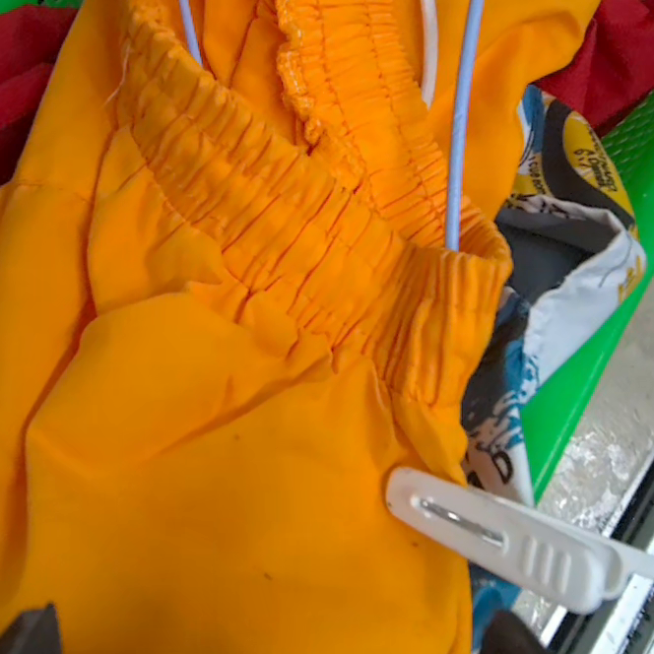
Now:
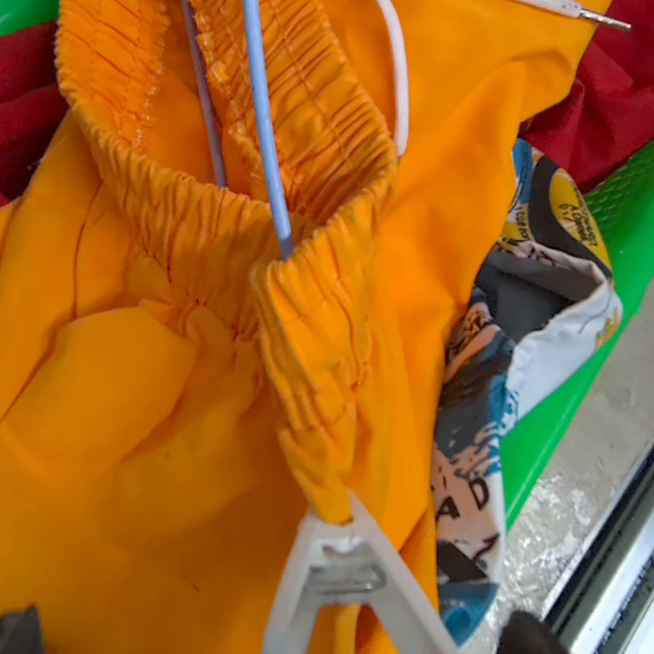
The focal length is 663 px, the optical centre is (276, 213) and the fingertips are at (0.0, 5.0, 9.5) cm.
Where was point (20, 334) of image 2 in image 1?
[33, 333]
